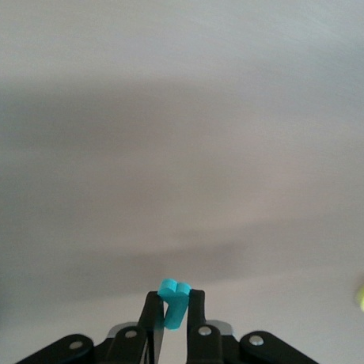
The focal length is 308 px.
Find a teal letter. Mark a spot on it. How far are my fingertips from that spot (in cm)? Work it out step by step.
Where the fingertips would meet: at (176, 309), depth ≈ 16.4 cm
Teal letter: at (173, 301), depth ≈ 15.5 cm
Ahead = object depth - fingertip depth = 15.5 - 16.4 = -0.9 cm
Right of the fingertips ≈ -0.1 cm
Down from the fingertips ≈ -0.7 cm
Distance = √(ahead² + right² + down²) = √((-0.9)² + (-0.1)² + (-0.7)²) = 1.1 cm
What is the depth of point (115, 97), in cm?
15.3
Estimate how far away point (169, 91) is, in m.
0.154
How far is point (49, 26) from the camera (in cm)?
13.8
